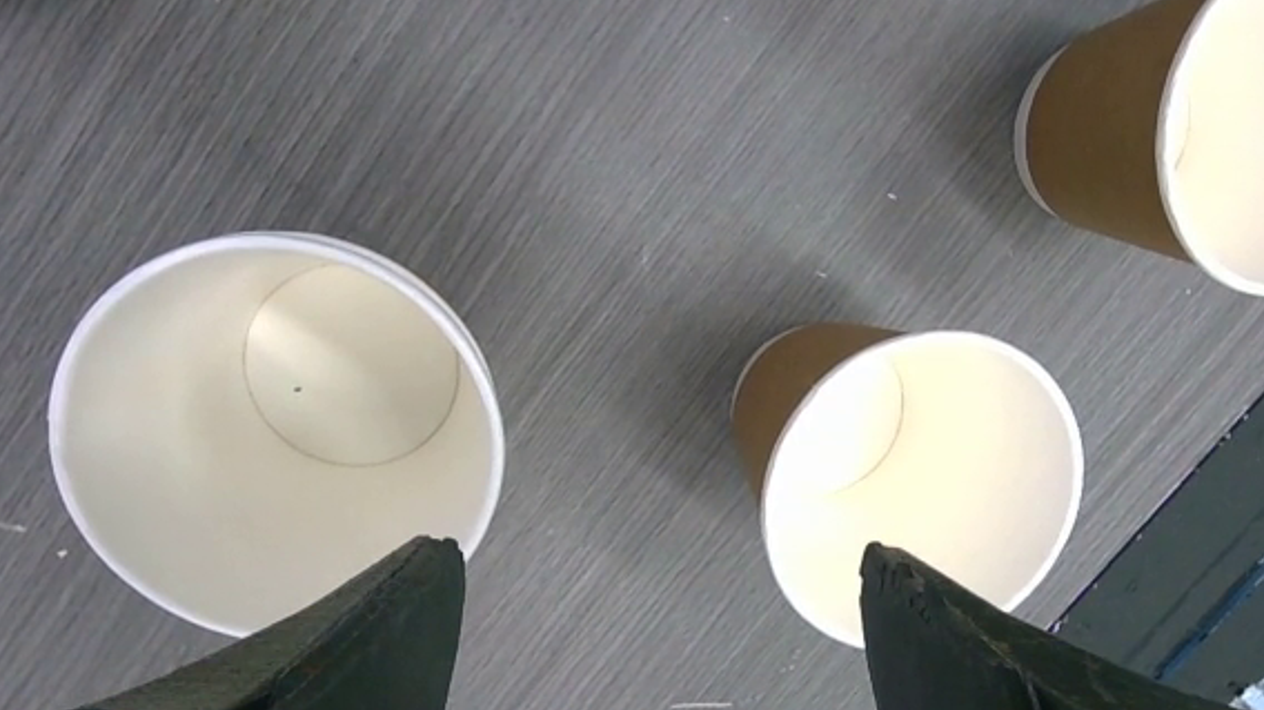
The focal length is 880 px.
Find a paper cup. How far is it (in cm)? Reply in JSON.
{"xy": [272, 410], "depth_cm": 25.7}
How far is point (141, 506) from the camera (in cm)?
18.8
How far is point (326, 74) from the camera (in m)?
0.253
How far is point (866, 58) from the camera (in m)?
0.278
